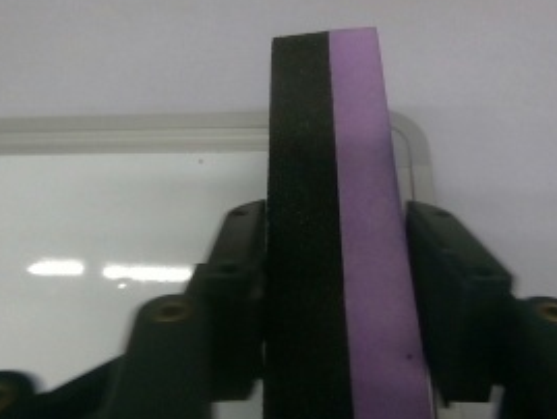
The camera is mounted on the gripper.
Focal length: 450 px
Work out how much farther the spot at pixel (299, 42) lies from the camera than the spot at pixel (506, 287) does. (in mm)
~39 mm
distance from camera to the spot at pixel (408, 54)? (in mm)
~195 mm
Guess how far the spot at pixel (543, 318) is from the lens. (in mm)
~64 mm
